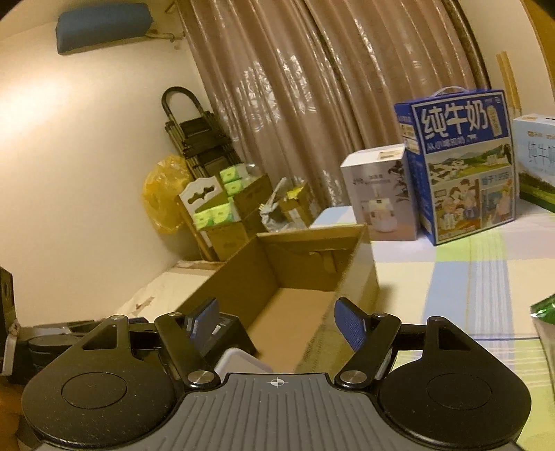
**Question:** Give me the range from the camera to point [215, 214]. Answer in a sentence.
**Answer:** The depth is 4.0 feet.

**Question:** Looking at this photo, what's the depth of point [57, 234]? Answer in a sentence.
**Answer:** That's 3.6 feet.

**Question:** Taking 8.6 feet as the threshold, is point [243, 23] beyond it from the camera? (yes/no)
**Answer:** no

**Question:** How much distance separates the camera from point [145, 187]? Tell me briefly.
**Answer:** 4.8 feet from the camera.

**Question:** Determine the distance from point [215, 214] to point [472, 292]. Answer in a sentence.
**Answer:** They're about 3.7 feet apart.

